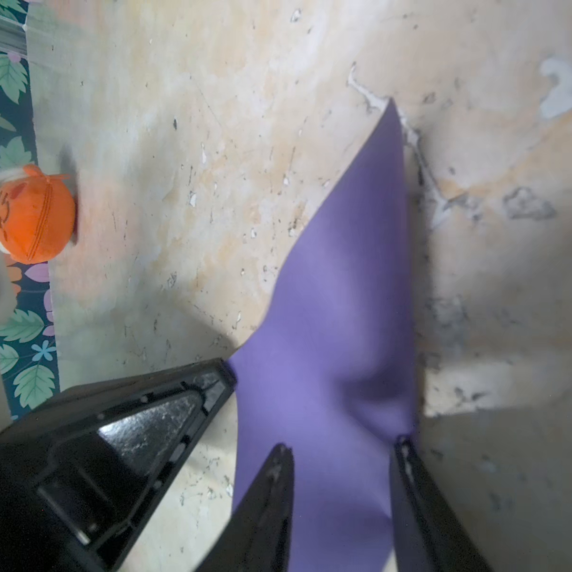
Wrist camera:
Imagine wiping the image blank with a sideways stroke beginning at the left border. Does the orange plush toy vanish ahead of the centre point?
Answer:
yes
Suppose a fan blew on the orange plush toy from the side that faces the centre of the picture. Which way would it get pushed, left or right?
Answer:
left
